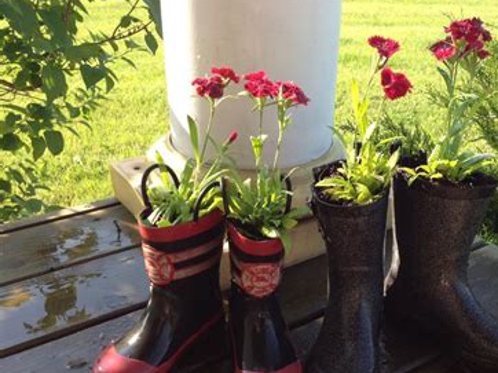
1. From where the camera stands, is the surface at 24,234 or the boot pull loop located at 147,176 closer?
The boot pull loop located at 147,176 sits closer.
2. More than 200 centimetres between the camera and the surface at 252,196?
no
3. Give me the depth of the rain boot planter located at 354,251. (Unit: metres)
1.027 metres.
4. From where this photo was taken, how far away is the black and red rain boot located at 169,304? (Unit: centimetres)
Approximately 105.5 centimetres.
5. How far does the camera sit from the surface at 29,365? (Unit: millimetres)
Around 1076 millimetres.
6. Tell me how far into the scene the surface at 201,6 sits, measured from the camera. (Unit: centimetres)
Around 117.9 centimetres.
